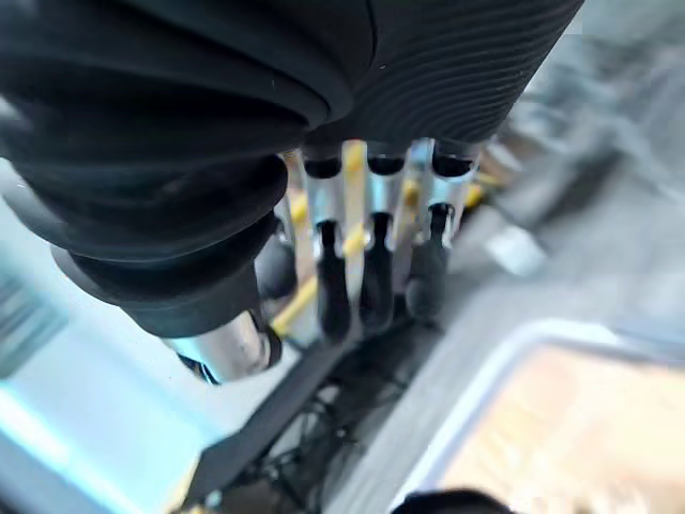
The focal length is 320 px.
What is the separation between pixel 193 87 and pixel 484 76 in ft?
0.192

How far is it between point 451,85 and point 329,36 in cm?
3.2

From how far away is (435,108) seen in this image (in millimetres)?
77

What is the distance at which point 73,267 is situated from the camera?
62 mm

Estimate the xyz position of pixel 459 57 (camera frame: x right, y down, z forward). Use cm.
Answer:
(2.5, -4.2, 6.3)

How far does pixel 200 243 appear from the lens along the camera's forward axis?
6.1cm

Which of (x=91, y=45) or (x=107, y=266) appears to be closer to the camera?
(x=91, y=45)

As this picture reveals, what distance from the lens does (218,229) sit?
62 millimetres

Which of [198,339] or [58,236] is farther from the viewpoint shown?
[198,339]

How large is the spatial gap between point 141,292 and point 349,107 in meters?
0.056

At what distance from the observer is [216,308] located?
7.7cm

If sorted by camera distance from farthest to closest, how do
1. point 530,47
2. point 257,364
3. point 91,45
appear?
point 257,364
point 530,47
point 91,45

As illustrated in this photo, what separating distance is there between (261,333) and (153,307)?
41mm

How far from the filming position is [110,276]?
0.062 metres

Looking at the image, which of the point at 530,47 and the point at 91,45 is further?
the point at 530,47

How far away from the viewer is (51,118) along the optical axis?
0.040 m

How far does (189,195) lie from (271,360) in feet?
0.248

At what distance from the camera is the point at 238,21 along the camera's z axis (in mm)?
43

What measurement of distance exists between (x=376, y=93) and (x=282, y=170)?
28 millimetres

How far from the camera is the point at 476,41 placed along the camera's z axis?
60 millimetres

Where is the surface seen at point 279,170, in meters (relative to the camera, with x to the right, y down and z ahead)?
(-0.011, -0.021, 0.067)

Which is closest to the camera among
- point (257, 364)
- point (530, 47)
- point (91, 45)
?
point (91, 45)

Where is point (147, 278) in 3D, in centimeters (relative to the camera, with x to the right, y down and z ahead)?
(-3.7, 0.2, 6.5)
